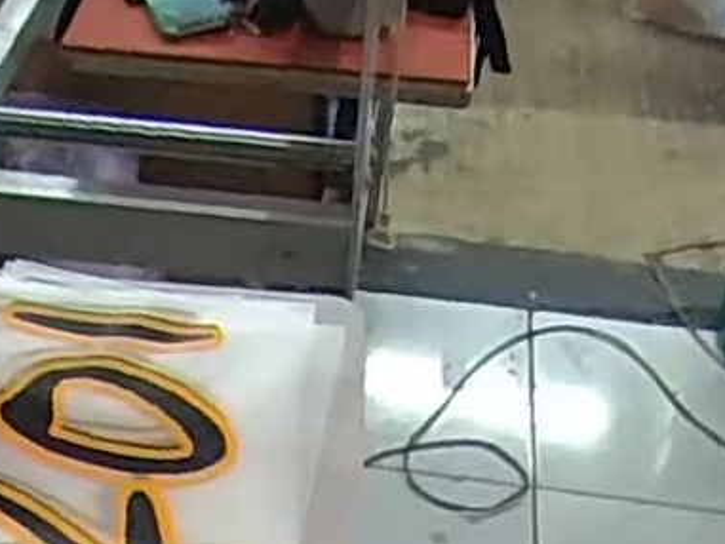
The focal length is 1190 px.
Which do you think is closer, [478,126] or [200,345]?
[200,345]

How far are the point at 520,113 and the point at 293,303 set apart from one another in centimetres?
156.8

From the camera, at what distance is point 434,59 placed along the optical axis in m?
1.236

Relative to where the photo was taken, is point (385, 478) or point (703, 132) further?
point (703, 132)

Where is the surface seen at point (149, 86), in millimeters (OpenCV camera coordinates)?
(-207, -181, 1147)

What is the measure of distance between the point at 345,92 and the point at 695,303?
1.045 meters

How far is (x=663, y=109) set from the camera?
102.83 inches

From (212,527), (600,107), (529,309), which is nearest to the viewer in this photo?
(212,527)

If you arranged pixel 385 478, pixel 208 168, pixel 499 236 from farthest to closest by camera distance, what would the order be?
pixel 499 236, pixel 385 478, pixel 208 168

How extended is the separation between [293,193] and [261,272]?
106 millimetres

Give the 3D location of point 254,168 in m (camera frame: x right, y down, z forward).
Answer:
(-0.096, -0.092, 1.054)

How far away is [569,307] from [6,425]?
1.328m

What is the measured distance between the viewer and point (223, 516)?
770 millimetres

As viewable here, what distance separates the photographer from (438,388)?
186.0 cm

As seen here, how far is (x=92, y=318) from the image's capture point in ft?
2.897

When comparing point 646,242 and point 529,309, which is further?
point 646,242

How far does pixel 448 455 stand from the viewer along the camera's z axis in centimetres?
176.5

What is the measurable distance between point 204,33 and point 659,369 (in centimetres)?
112.7

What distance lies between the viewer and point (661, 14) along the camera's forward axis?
8.904 ft

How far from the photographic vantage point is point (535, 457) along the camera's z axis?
70.50 inches

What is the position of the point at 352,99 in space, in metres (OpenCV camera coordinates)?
(-0.009, -0.164, 1.141)

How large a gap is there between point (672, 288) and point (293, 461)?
1305mm

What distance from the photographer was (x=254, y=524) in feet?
2.529
